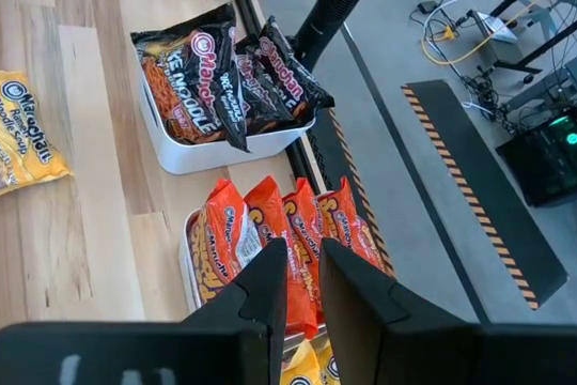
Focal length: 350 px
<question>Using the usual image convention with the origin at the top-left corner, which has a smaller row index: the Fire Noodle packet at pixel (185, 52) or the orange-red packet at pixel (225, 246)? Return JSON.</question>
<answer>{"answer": "the Fire Noodle packet"}</answer>
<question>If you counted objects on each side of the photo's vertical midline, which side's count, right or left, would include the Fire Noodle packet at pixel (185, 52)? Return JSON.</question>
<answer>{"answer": "left"}</answer>
